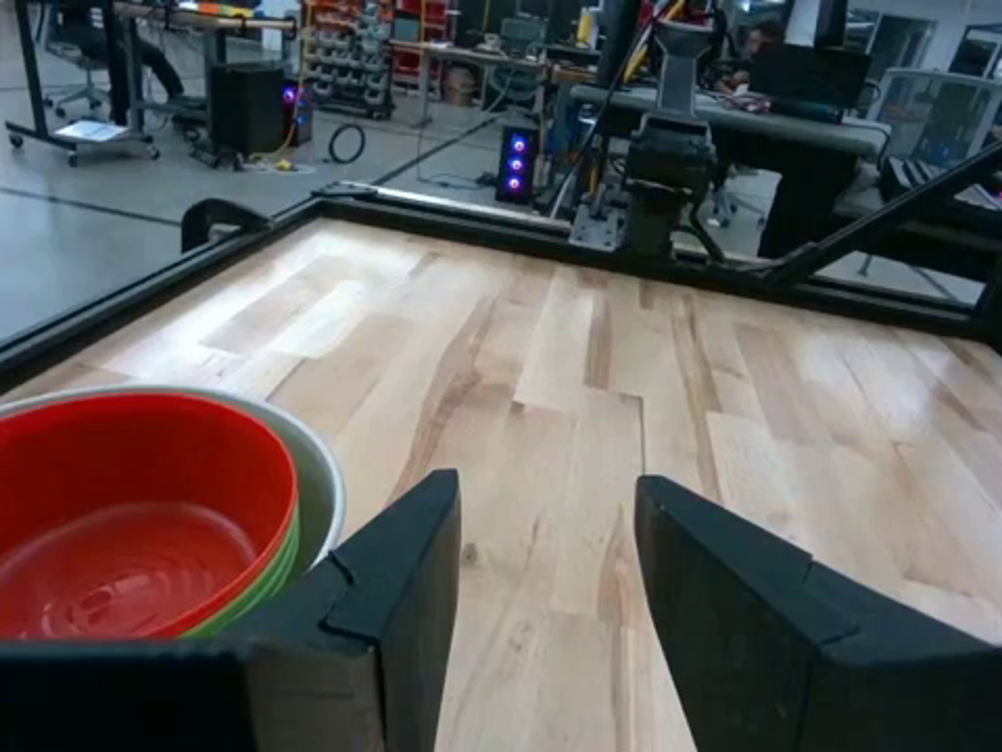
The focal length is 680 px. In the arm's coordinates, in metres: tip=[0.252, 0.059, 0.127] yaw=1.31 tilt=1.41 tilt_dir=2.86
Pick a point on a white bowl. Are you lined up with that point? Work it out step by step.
White bowl: pixel (322, 494)
Going straight down, the gripper lands: below the picture
Error right in the picture ≈ -0.056 m
Error up in the picture ≈ 0.099 m
Picture right, in the arm's axes = (cos(yaw), sin(yaw)) = (cos(1.31), sin(1.31)) = (0.258, 0.966)
Picture up, in the arm's axes = (-sin(yaw), cos(yaw)) = (-0.966, 0.258)
Move = error right × picture right + error up × picture up = -0.056 × (0.258, 0.966) + 0.099 × (-0.966, 0.258) = (-0.110, -0.029) m
Target = tip + move = (0.252, 0.059) + (-0.110, -0.029) = (0.142, 0.030) m
Distance to move = √((-0.110)² + (-0.029)²) = 0.114 m
Lined up (within 0.02 m)? 0.114 ≥ 0.02, so no
